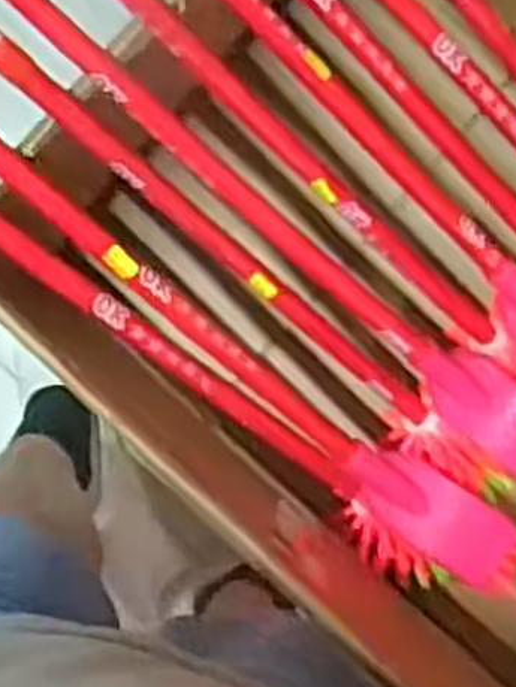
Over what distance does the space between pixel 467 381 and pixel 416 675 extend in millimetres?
245

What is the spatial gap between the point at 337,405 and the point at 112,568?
60.2cm

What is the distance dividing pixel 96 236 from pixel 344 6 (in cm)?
20.6

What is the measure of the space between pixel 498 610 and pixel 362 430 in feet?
0.558

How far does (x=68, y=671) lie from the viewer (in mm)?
480

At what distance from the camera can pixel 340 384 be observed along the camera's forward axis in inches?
34.65

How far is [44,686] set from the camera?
46.3cm

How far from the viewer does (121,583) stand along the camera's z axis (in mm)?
1385

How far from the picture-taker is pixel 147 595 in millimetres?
1386

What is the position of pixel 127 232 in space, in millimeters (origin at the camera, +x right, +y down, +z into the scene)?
(-107, -91, 906)

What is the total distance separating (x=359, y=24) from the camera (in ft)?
2.197

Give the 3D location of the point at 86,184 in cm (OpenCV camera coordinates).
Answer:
(-13.8, -12.8, 88.5)

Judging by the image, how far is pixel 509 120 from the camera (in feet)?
2.349

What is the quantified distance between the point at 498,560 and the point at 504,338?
0.155 meters

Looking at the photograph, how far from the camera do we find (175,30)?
2.088ft

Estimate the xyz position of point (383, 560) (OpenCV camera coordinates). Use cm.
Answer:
(8.9, 15.4, 83.8)

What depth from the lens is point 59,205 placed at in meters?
0.651

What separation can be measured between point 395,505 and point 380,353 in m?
0.115
